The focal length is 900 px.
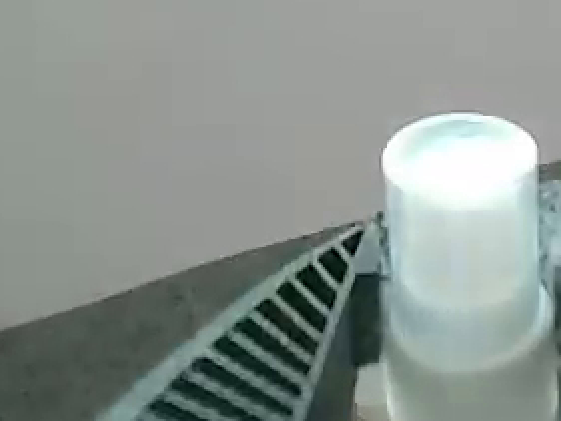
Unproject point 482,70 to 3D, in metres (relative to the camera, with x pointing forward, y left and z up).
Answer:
(0.533, -0.121, 0.084)

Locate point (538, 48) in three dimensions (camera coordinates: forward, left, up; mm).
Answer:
(540, -159, 100)

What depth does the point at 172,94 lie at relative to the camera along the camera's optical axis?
47.4 cm

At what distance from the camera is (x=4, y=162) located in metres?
0.47

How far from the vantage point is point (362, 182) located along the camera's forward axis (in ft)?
1.81

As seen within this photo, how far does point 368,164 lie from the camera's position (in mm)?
545

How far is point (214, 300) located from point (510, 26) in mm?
242

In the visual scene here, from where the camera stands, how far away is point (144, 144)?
486mm

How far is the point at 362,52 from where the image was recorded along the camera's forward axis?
0.50m

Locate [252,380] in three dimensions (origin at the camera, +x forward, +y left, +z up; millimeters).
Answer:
(103, 3, -18)

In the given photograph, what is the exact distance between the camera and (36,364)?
0.54m

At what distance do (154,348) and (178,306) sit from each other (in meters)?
0.03

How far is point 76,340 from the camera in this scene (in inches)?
21.63

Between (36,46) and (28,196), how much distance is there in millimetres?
84

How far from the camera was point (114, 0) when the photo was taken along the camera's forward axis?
1.425 feet
